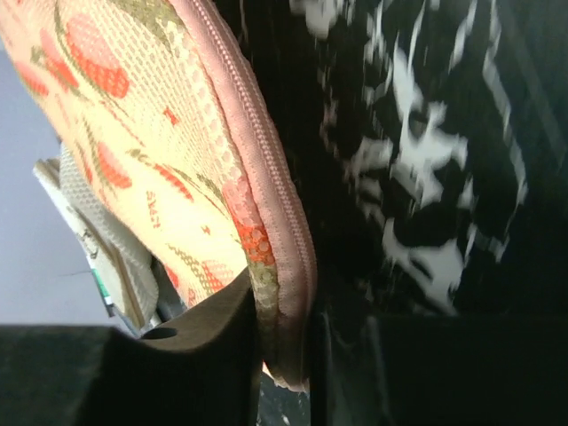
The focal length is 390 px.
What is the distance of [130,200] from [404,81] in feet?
0.506

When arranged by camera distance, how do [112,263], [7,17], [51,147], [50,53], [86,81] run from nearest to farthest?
[86,81] → [50,53] → [7,17] → [112,263] → [51,147]

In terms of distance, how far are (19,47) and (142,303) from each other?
0.674 ft

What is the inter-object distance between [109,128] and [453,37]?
14.9 cm

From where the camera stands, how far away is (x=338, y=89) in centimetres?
11.6

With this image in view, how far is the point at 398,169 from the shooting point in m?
0.108

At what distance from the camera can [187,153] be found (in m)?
0.128

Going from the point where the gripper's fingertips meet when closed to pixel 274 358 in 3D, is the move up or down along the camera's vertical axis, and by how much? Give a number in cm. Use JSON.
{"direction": "down", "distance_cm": 2.2}

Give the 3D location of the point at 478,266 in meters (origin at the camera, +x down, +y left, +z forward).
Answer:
(0.014, -0.051, 0.097)

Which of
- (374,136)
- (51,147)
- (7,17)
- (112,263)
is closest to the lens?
(374,136)

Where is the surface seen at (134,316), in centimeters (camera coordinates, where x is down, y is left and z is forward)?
(9.2, 13.2, 34.8)

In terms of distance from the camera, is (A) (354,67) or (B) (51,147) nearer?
(A) (354,67)

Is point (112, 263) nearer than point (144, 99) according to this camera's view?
No

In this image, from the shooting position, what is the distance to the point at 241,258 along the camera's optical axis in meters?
0.156

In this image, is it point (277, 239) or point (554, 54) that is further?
point (277, 239)

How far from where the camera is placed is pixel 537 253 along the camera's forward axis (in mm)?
84

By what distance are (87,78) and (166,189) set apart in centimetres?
5.3

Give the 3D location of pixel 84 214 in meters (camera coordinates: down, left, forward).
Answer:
(0.001, 0.168, 0.336)

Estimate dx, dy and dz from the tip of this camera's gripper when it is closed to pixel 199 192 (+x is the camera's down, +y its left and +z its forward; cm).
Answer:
(-2.7, 3.5, 0.6)

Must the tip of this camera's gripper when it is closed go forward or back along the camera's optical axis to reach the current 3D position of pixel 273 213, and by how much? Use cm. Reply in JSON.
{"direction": "back", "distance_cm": 5.6}

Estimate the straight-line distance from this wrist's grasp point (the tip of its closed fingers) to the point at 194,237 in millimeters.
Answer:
51

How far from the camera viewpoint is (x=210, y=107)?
0.092 meters

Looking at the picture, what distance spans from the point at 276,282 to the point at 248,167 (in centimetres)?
3.0

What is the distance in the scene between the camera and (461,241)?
99mm

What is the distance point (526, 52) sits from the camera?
7.3 centimetres

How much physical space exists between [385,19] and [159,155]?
9.9 centimetres

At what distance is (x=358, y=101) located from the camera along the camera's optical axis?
112mm
